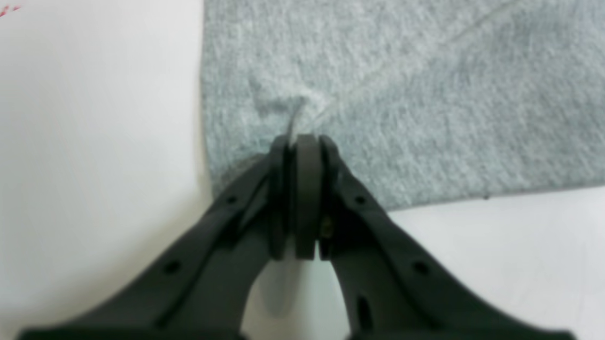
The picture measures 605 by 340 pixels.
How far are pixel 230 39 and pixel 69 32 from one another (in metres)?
0.096

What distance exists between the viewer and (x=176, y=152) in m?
0.142

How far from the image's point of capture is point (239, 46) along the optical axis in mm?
162

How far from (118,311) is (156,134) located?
111 mm

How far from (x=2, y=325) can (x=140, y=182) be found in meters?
0.086

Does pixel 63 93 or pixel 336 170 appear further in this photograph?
pixel 63 93

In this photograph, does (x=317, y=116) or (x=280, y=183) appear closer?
(x=280, y=183)

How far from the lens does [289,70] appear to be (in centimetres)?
15.7

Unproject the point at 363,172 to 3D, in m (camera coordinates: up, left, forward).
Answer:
(-0.001, -0.027, 0.130)

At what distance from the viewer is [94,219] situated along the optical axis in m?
0.136

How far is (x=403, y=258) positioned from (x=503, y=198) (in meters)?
0.089

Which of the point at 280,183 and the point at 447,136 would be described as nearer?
the point at 280,183

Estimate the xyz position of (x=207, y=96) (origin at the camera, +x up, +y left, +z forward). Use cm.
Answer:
(3.8, 4.9, 15.0)

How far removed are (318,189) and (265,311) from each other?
2.42 inches

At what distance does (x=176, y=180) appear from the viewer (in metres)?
0.138

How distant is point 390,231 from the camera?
0.241 feet

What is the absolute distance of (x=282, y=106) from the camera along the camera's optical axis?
0.138 meters

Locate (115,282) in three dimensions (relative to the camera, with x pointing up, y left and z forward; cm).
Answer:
(-5.0, 8.2, 12.6)

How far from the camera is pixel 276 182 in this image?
97mm

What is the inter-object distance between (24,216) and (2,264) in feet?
0.076

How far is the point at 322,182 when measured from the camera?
98mm
